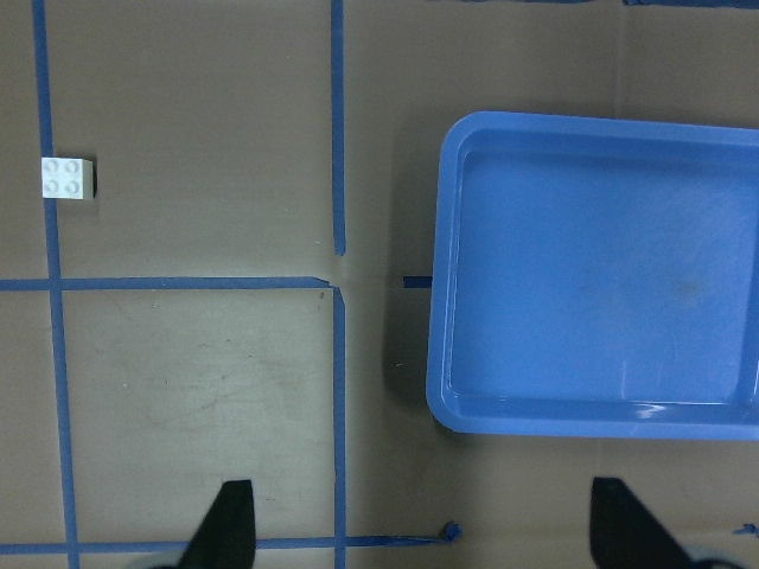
1. How far must the fingertips go to be at the block? Use a full sentence.
Right now, the block is 16.6 inches from the gripper tips.
